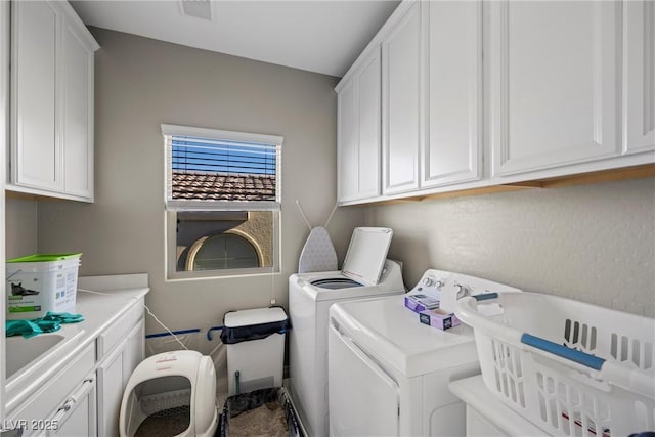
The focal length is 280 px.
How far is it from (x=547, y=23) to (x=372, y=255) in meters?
1.56

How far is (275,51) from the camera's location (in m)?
2.25

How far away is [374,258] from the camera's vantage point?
2070 millimetres

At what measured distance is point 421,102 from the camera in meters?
1.48

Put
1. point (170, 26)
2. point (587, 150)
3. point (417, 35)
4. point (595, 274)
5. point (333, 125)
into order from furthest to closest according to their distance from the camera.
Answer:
point (333, 125), point (170, 26), point (417, 35), point (595, 274), point (587, 150)

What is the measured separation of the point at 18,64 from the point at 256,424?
2.31 meters

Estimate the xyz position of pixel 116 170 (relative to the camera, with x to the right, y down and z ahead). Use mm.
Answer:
(-1542, -351, 2021)

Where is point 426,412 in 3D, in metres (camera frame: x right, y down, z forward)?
(0.34, 0.67, 0.95)

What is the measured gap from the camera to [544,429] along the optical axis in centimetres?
72

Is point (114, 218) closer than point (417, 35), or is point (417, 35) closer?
point (417, 35)

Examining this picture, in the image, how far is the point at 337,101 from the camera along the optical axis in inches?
103

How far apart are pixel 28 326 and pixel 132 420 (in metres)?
0.95

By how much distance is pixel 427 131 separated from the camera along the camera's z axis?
144cm

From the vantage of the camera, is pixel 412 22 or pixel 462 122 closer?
pixel 462 122

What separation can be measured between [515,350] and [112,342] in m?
1.79

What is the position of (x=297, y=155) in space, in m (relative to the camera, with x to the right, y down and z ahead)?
(-0.27, -0.57, 2.48)

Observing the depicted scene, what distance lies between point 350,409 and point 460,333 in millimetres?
613

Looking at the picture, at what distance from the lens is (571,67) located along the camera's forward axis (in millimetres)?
859

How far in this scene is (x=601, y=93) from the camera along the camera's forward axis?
0.79 meters

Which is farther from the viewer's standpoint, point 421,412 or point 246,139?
point 246,139

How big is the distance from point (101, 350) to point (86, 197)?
106cm

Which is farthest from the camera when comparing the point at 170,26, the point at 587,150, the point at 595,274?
the point at 170,26

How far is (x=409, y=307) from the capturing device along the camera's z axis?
141cm
